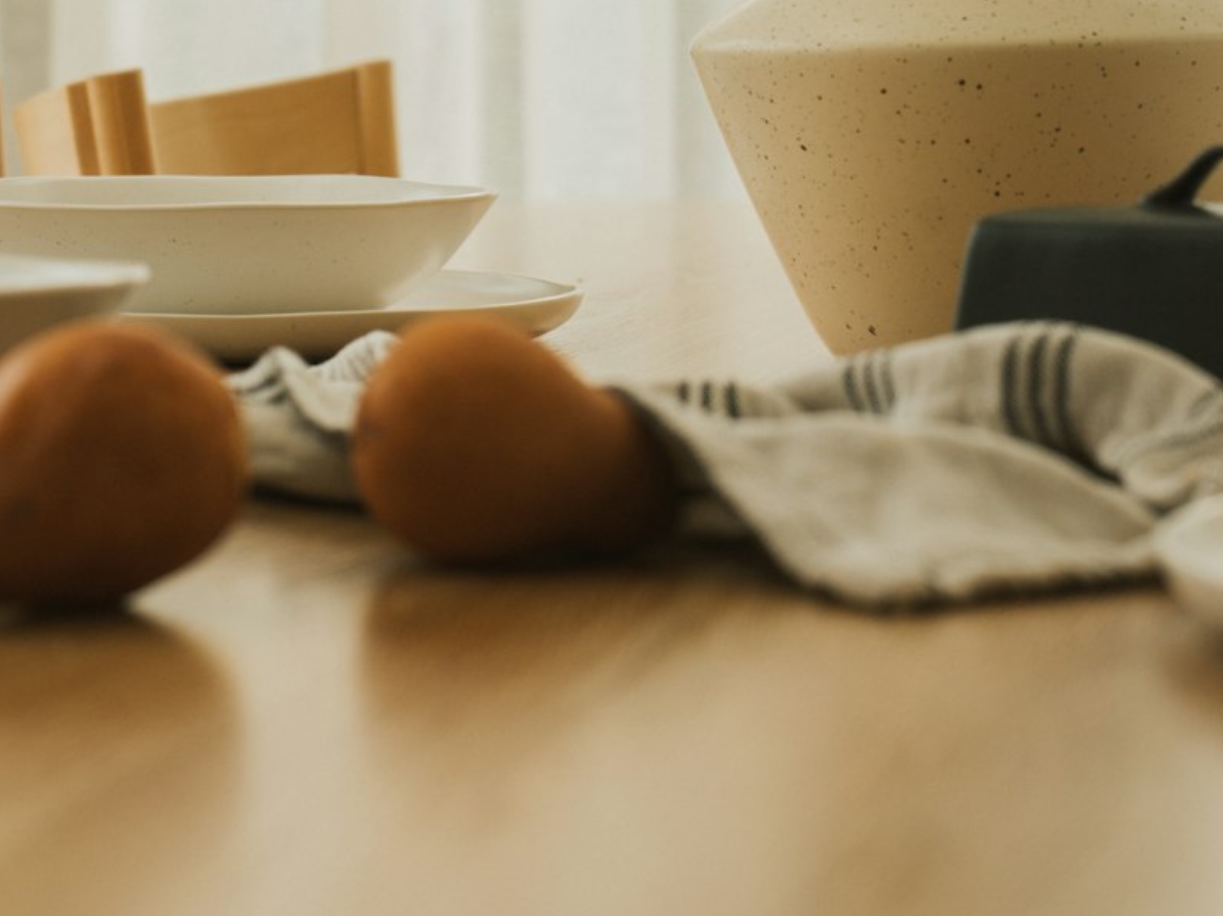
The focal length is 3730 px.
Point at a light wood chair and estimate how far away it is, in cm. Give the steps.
Pixel: (217, 127)
Edges: (17, 132), (394, 123)
Size in the image = sqrt((394 - 17)^2 + (132 - 123)^2) = 377 px
Real size: about 22.2 cm
Depth = focal length * real size / size in the image = 3730 * 22.2 / 377 = 219.6 cm
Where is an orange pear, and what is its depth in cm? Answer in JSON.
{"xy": [73, 475], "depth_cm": 93.3}
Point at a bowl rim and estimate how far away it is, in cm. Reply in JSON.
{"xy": [208, 202], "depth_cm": 136.8}
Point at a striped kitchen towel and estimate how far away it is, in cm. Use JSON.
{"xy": [881, 456], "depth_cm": 102.2}
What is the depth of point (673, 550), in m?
1.03
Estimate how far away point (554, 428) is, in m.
0.99
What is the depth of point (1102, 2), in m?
1.30
